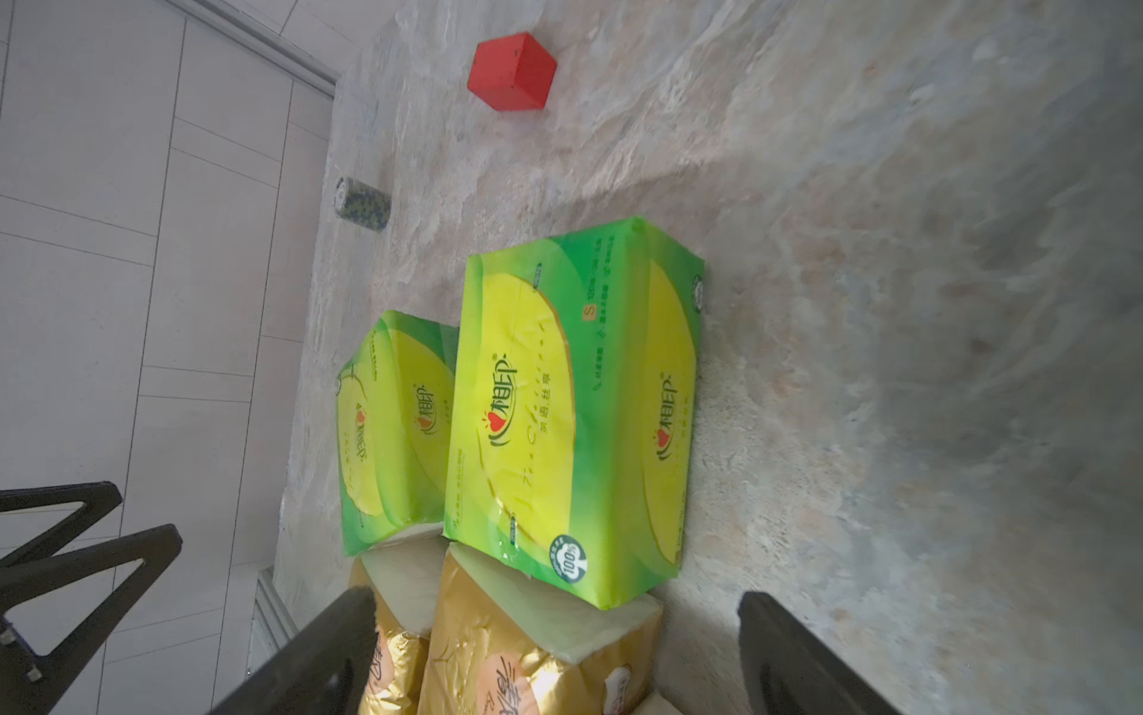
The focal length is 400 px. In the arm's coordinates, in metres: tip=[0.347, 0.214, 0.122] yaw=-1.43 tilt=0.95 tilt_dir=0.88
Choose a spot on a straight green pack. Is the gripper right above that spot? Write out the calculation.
Straight green pack: at (570, 420)
Spot straight below the gripper: (727, 542)
Error right in the image ≈ -0.033 m
Error up in the image ≈ 0.046 m
Image right, in the arm's axes = (cos(yaw), sin(yaw)) = (cos(-1.43), sin(-1.43)) = (0.140, -0.990)
Image up, in the arm's axes = (-sin(yaw), cos(yaw)) = (0.990, 0.140)
Move = error right * image right + error up * image up = -0.033 * (0.140, -0.990) + 0.046 * (0.990, 0.140) = (0.041, 0.039) m
New position = tip + move = (0.347, 0.214) + (0.041, 0.039) = (0.388, 0.253) m
Distance to move = sqrt(0.041^2 + 0.039^2) = 0.057 m
Lined up (within 0.02 m)? 0.057 >= 0.02, so no
